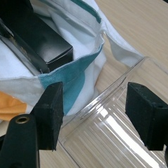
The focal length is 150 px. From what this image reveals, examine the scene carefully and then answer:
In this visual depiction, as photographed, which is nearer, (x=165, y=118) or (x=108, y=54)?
(x=165, y=118)

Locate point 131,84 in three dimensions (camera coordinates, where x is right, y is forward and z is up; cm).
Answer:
(2.9, 9.5, -0.1)

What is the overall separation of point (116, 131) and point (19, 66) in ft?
0.575

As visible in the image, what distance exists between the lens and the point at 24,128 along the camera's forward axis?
6.2cm

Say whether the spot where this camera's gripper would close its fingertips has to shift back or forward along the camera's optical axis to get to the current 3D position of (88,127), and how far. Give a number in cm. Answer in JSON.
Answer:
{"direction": "forward", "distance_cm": 11.2}

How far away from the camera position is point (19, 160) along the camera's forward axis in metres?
0.048

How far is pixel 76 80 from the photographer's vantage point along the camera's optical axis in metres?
0.188

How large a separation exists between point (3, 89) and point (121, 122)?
17.0 centimetres

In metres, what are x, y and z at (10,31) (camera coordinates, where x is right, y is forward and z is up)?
(-0.115, 0.234, 0.082)

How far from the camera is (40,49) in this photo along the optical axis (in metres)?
0.212

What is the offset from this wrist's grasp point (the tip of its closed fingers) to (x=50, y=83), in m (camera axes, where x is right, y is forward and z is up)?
(-0.039, 0.034, 0.007)

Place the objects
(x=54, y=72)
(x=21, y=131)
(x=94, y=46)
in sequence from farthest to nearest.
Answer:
1. (x=94, y=46)
2. (x=54, y=72)
3. (x=21, y=131)

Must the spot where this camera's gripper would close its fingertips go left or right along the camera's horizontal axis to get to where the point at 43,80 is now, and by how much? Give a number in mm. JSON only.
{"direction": "left", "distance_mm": 46}

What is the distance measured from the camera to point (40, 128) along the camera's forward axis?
0.073m

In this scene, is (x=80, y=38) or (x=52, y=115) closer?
(x=52, y=115)

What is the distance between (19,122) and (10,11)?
239 mm

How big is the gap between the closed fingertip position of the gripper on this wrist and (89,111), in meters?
0.129

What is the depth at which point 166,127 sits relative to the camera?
0.239ft

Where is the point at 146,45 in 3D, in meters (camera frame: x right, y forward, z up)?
(0.133, 0.325, 0.083)

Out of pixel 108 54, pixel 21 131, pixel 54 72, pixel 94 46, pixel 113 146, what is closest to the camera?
pixel 21 131

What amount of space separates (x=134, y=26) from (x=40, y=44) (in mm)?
234

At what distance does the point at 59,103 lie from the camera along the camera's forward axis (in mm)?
90

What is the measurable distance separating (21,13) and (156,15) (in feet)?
1.040

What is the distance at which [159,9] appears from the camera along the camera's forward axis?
39.3 cm

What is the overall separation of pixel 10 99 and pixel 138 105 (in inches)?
7.40

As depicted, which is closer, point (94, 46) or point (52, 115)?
point (52, 115)

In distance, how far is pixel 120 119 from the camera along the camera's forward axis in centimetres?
23.7
